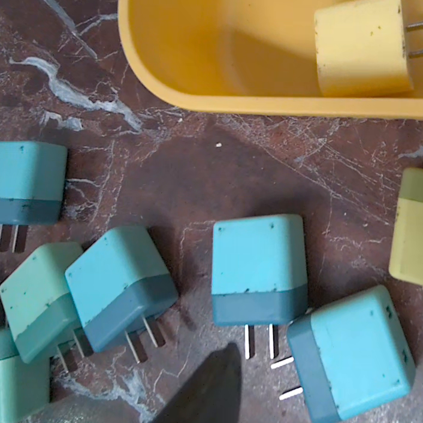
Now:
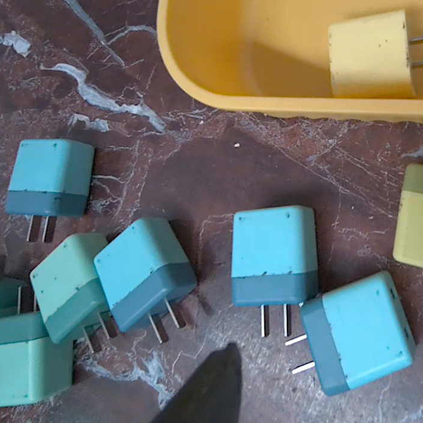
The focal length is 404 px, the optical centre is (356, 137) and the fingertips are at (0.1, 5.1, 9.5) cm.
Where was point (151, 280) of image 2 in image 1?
[125, 297]
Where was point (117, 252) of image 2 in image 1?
[88, 265]
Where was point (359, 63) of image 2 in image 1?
[349, 54]
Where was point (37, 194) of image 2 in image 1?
[4, 201]
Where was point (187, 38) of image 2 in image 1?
[153, 30]
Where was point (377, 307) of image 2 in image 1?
[371, 328]
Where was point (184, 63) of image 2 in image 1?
[148, 58]
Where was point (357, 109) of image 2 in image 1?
[344, 110]
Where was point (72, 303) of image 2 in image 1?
[43, 320]
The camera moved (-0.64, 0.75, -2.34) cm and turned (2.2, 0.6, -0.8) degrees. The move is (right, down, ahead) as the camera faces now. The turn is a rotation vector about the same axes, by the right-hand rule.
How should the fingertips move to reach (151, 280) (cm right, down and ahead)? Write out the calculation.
Same point in image 1: (125, 297)
Lens distortion: small
Without the rotation = (125, 297) rotated by (-2.2, -0.6, 0.8) degrees = (113, 313)
Parallax in x = 113 − 151 = -38 px
Pixels from centre = 113 − 356 = -243 px
Depth = (focal length × move right − pixels from centre × move ahead) ÷ parallax = (404 × (-0.64) − (-243) × (-2.34)) ÷ (-38) = (-258.56 − 568.62) ÷ (-38) = -827.18 ÷ (-38) = 21.8 cm
Right of the camera ≈ -11.0 cm
Down from the camera ≈ 7.2 cm
From the fingertips = (right, down, depth) − fingertips = (-11.0, 7.2, 21.8) − (0.1, 5.1, 9.5) = (-11.1, 2.1, 12.3) cm
Between the fingers? no
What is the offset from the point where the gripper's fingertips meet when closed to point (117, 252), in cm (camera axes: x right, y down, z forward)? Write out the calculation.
Same point in image 1: (88, 265)
Lens distortion: small
Without the rotation = (88, 265) rotated by (-2.2, -0.6, 0.8) degrees = (76, 279)
Parallax in x = 76 − 117 = -41 px
Pixels from centre = 76 − 356 = -280 px
Depth = (focal length × move right − pixels from centre × move ahead) ÷ parallax = (404 × (-0.64) − (-280) × (-2.34)) ÷ (-41) = (-258.56 − 655.2) ÷ (-41) = -913.76 ÷ (-41) = 22.3 cm
Right of the camera ≈ -13.2 cm
Down from the camera ≈ 5.9 cm
From the fingertips = (right, down, depth) − fingertips = (-13.2, 5.9, 22.3) − (0.1, 5.1, 9.5) = (-13.3, 0.8, 12.8) cm
Between the fingers? no
